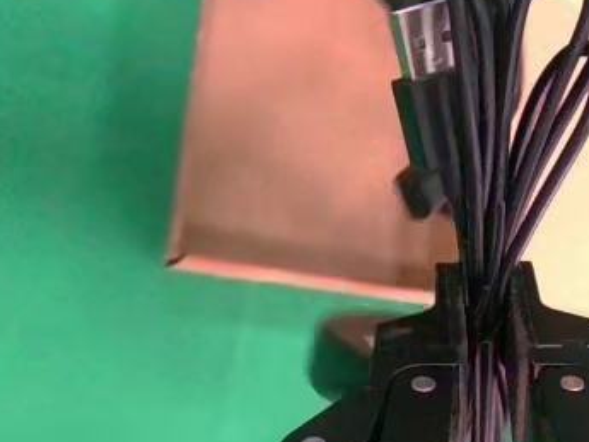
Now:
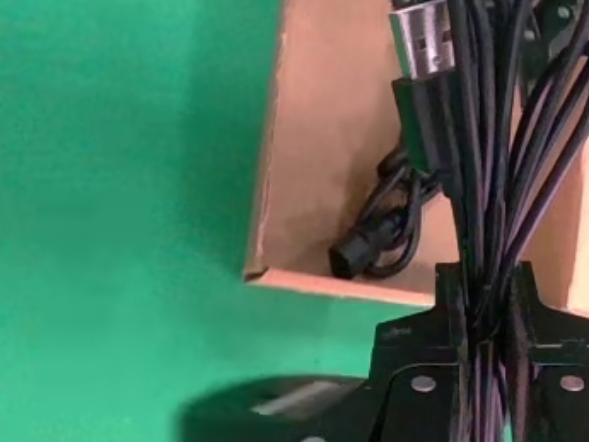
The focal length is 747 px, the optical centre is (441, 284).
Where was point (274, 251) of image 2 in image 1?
[192, 238]
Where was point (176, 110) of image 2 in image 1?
[99, 101]
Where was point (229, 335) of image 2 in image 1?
[149, 319]
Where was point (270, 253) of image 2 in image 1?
[188, 240]
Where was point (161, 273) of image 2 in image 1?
[82, 259]
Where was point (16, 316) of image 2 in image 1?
out of view
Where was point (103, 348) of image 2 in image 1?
[24, 330]
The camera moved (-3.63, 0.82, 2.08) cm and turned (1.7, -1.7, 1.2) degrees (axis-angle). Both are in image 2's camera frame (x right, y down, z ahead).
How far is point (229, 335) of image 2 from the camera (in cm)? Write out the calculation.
In image 1: (149, 319)
Lens distortion: small
Without the rotation = (149, 319) rotated by (-1.7, 1.7, -1.2) degrees = (175, 347)
Parallax in x = 175 - 229 = -54 px
Pixels from centre = 175 - 441 = -266 px
Depth = (focal length * move right - pixels from centre * move ahead) / parallax = (747 * (-3.63) - (-266) * 2.08) / (-54) = (-2711.61 - (-553.28)) / (-54) = -2158.33 / (-54) = 40.0 cm
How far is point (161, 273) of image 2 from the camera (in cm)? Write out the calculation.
In image 1: (82, 259)
Lens distortion: small
Without the rotation = (82, 259) rotated by (-1.7, 1.7, -1.2) degrees = (109, 289)
Parallax in x = 109 - 161 = -52 px
Pixels from centre = 109 - 441 = -332 px
Depth = (focal length * move right - pixels from centre * move ahead) / parallax = (747 * (-3.63) - (-332) * 2.08) / (-52) = (-2711.61 - (-690.56)) / (-52) = -2021.05 / (-52) = 38.9 cm
